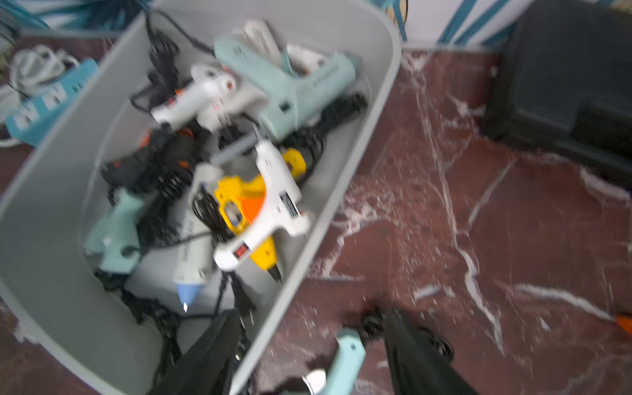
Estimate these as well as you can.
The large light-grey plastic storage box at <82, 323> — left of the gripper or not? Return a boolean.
True

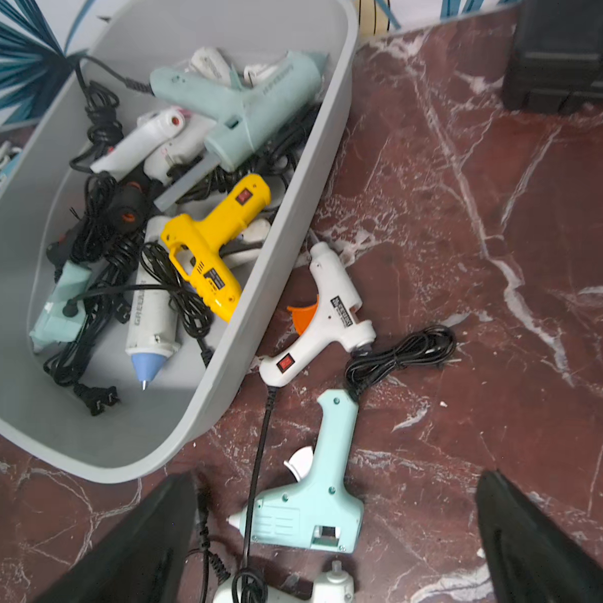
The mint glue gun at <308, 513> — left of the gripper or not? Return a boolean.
True

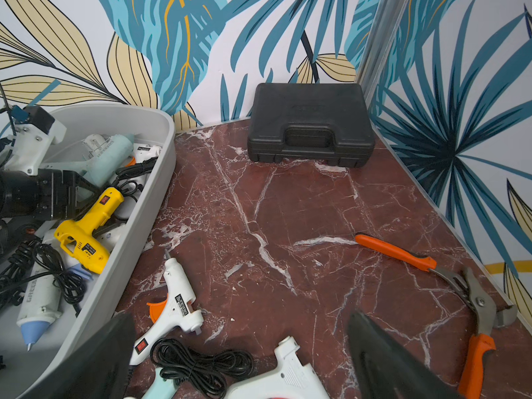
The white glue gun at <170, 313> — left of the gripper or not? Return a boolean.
True

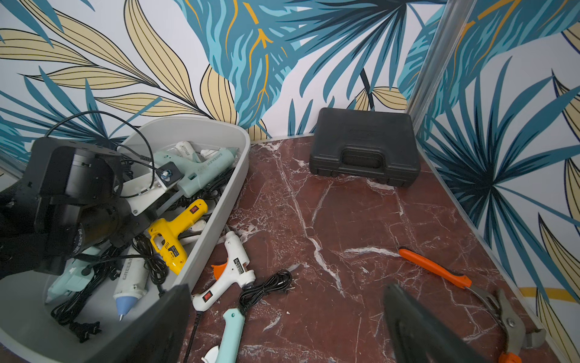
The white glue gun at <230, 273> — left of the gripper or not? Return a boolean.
True

